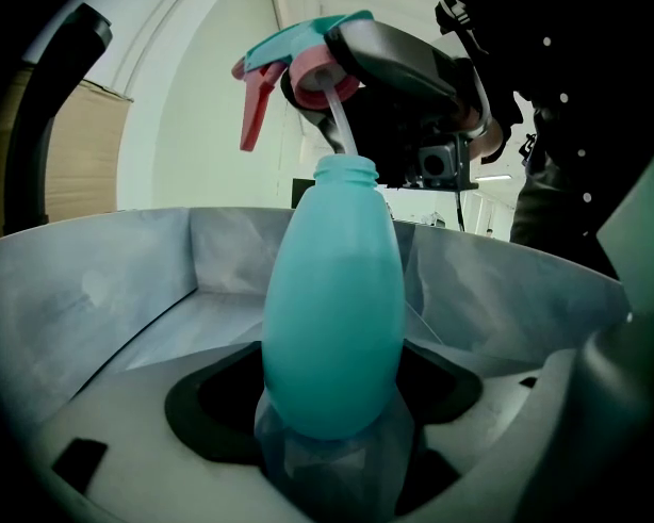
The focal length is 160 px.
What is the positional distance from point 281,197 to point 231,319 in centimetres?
209.3

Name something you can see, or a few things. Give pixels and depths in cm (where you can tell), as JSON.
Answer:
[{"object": "white dip tube", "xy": [341, 124]}, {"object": "turquoise spray bottle", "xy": [336, 310], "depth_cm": 5.6}]

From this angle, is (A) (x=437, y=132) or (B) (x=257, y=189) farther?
(B) (x=257, y=189)

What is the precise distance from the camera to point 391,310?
6.0 cm

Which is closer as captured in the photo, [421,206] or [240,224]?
[240,224]

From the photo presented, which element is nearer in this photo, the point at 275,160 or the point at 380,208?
the point at 380,208

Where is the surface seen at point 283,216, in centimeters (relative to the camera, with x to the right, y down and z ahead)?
(-5.9, -6.1, 21.2)

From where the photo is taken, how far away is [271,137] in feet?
4.40

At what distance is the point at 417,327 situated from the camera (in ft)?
0.61

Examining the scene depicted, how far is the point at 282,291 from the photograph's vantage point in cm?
6.2

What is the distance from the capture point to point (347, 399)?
0.184 ft

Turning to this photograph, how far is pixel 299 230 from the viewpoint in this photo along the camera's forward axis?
0.06 meters

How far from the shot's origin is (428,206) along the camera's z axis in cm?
334.4

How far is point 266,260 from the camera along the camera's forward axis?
8.97 inches

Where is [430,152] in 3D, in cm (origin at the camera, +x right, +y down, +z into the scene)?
(8.4, -9.0, 10.3)

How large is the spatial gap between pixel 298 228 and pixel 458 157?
14.2cm

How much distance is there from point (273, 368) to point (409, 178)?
182mm

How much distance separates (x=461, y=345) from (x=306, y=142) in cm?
404.1
